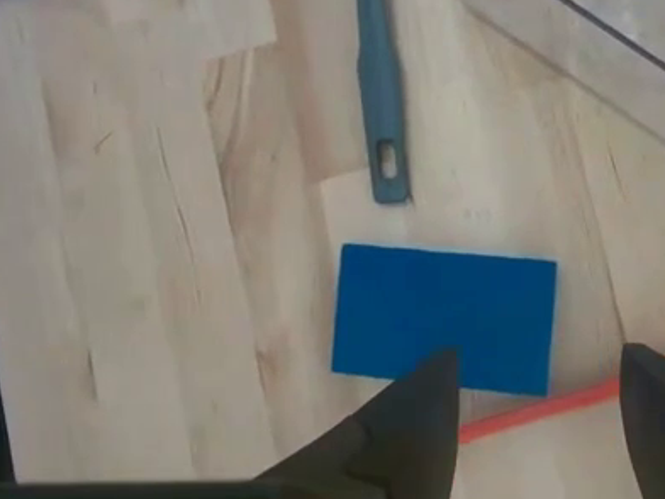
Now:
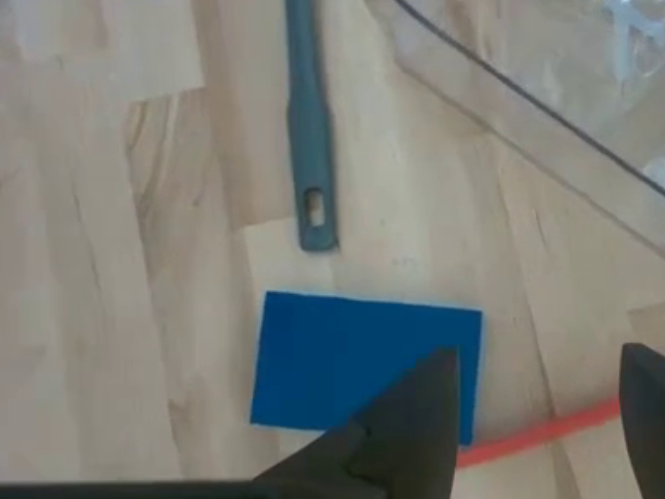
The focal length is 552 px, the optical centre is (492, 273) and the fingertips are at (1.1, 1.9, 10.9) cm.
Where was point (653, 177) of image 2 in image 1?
out of view
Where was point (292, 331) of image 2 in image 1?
[368, 283]
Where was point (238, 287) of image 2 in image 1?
[316, 240]
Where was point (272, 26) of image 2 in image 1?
out of view
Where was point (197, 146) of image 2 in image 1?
[273, 101]
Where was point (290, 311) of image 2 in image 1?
[367, 263]
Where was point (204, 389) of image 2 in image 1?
[288, 339]
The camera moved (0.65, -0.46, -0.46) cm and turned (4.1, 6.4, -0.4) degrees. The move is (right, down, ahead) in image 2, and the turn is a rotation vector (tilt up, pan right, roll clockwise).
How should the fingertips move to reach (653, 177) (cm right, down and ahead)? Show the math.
In image 1: out of view, so can't triangulate
Depth: about 28.2 cm
Right of the camera = (x - centre x) * depth / focal length = (653 - 492) * 28.2 / 552 = 8.2 cm
Down from the camera = (y - centre y) * depth / focal length = (177 - 273) * 28.2 / 552 = -4.9 cm
Offset = (right, down, depth) - fingertips = (8.2, -4.9, 28.2) - (1.1, 1.9, 10.9) = (7.1, -6.8, 17.3) cm
If I closed now, would that point be between the fingertips? no
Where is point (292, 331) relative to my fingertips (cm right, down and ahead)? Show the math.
In image 1: (368, 283)
Lens distortion: small
Without the rotation = (368, 283) rotated by (-4.1, -6.4, 0.4) degrees = (300, 323)
Disparity in x = 300 - 292 = 8 px, too small to triangulate
Depth: about 26.1 cm
Right of the camera = (x - centre x) * depth / focal length = (292 - 492) * 26.1 / 552 = -9.5 cm
Down from the camera = (y - centre y) * depth / focal length = (331 - 273) * 26.1 / 552 = 2.7 cm
Offset = (right, down, depth) - fingertips = (-9.5, 2.7, 26.1) - (1.1, 1.9, 10.9) = (-10.6, 0.8, 15.2) cm
If I closed now, would that point be between the fingertips? no
